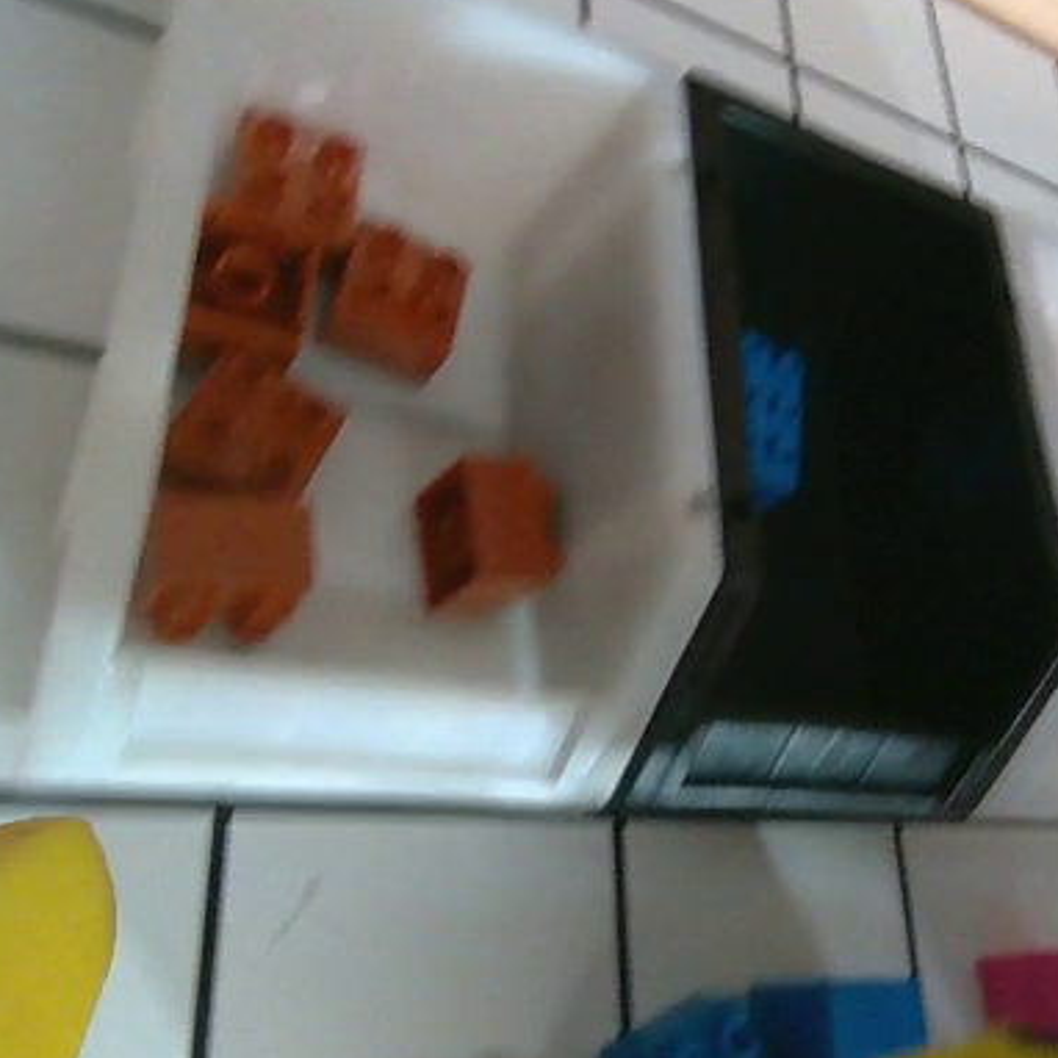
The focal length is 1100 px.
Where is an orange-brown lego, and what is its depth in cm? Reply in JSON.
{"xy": [488, 549], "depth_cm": 25.3}
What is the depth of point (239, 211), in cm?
26.0
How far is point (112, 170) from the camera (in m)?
0.273
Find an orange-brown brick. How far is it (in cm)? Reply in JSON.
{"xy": [397, 303], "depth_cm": 27.9}
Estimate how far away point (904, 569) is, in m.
0.336
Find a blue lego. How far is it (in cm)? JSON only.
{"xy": [774, 364], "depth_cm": 34.5}
